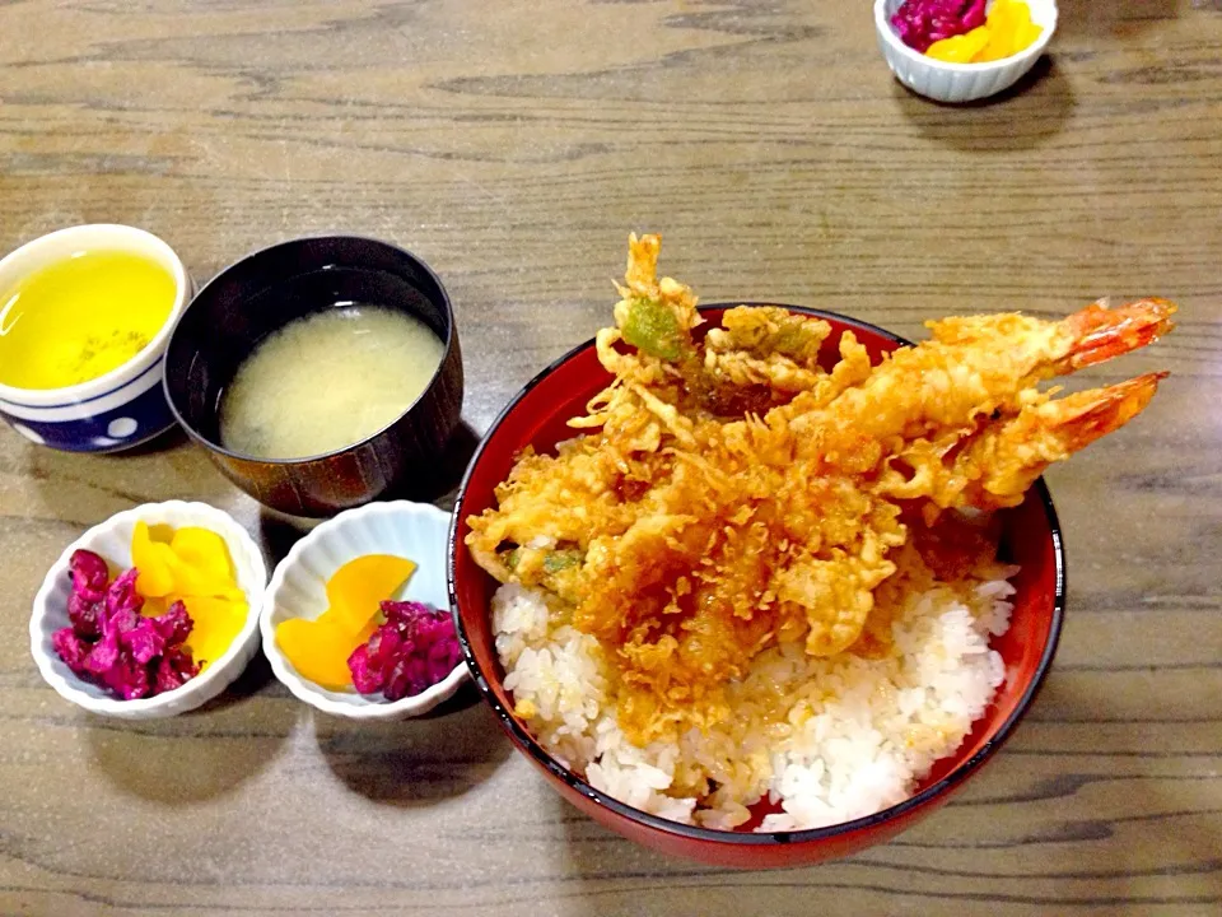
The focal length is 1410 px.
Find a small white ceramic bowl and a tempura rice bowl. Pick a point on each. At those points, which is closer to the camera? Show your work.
Small white ceramic bowl: at (121, 559), depth ≈ 43.9 cm
Tempura rice bowl: at (769, 820), depth ≈ 35.2 cm
Compare the depths: 35.2 < 43.9
Answer: tempura rice bowl
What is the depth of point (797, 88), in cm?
55.1
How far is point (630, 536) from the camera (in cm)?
35.1
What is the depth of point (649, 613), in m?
0.361
